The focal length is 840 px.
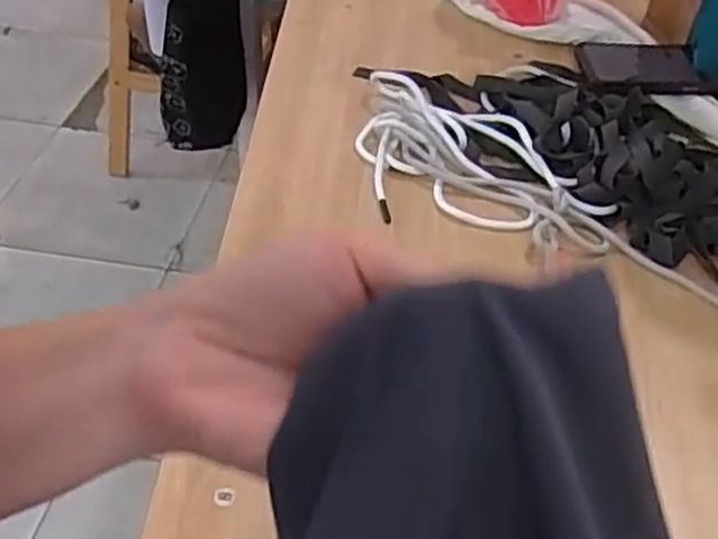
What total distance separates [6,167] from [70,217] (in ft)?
0.91

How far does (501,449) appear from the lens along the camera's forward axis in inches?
8.24

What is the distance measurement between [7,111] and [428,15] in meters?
1.45

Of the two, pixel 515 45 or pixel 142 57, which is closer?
pixel 515 45

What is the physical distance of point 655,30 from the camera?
35.36 inches

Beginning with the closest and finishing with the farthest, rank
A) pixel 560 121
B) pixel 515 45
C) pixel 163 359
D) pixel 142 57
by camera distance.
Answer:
1. pixel 163 359
2. pixel 560 121
3. pixel 515 45
4. pixel 142 57

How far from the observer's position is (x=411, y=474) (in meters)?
0.21

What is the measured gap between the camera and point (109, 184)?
1858 millimetres

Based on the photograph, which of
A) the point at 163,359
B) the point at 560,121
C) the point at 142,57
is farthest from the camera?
the point at 142,57

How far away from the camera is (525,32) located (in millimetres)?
856

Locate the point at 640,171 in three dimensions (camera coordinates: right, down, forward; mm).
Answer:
(219, -76, 636)

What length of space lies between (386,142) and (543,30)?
266mm

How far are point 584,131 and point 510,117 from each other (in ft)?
0.21

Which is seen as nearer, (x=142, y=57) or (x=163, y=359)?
(x=163, y=359)

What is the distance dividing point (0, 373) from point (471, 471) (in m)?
0.17

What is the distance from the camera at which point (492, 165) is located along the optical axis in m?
0.69

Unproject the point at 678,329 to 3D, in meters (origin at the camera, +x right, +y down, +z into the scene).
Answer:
(0.220, 0.040, 0.568)

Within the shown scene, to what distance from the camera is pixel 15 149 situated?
6.338 feet

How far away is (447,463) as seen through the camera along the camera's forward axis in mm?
212

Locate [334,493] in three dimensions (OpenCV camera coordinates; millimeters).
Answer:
(-6, 56, 220)

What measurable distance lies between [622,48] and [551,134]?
22.1 centimetres

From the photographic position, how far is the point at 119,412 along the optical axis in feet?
0.83
